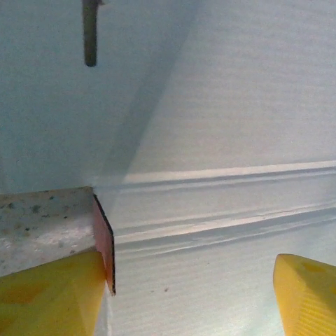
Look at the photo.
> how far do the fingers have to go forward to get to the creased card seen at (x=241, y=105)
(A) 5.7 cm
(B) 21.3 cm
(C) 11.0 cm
A
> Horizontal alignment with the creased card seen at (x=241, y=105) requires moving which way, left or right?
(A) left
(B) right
B
